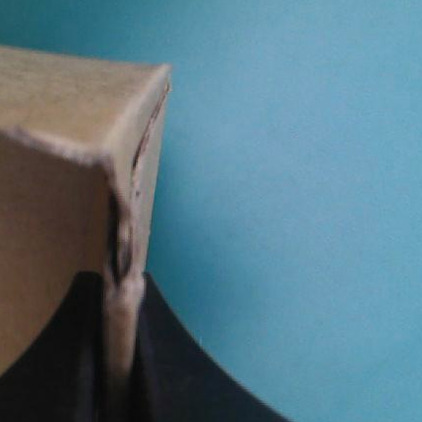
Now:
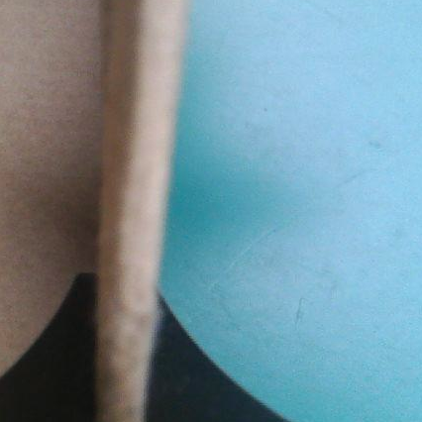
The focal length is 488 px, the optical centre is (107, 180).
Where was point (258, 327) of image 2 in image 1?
hidden
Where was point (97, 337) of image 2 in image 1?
on the gripper
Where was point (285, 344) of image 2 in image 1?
hidden
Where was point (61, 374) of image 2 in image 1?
on the gripper
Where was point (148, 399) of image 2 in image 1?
on the gripper
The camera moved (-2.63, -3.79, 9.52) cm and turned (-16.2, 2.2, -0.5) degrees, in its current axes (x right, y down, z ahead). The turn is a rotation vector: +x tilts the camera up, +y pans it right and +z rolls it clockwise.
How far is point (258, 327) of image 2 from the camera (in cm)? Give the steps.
Same point in image 1: hidden, so can't triangulate
Depth by eye ≈ 15.6 cm
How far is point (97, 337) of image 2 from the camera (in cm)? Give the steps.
Same point in image 1: it moves with the camera, so can't triangulate
Depth by eye ≈ 9.0 cm
